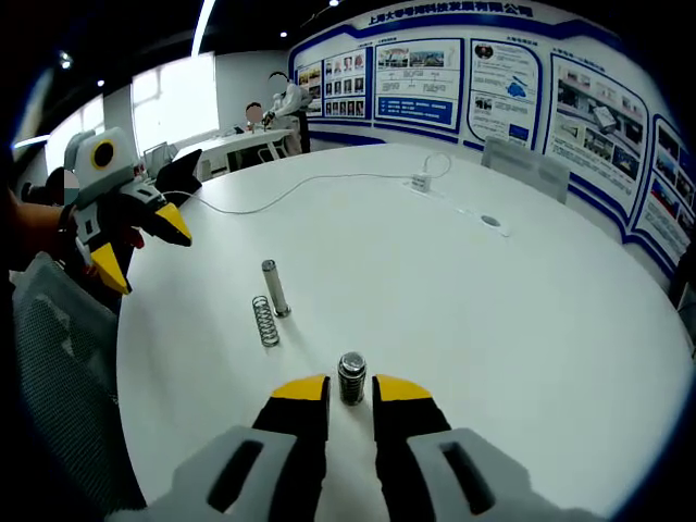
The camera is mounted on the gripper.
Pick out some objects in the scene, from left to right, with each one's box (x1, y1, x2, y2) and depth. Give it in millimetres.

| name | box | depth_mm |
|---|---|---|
| white desk | [174, 129, 291, 181] | 1589 |
| metal spring | [252, 296, 279, 347] | 181 |
| metal pin | [262, 260, 290, 318] | 201 |
| metal pin | [337, 351, 366, 406] | 111 |
| metal spring | [339, 374, 365, 405] | 123 |
| white power adapter | [411, 172, 433, 194] | 444 |

